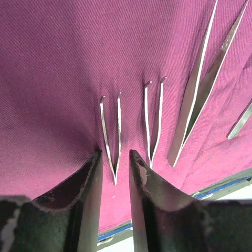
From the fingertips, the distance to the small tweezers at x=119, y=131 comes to 2.4 cm.
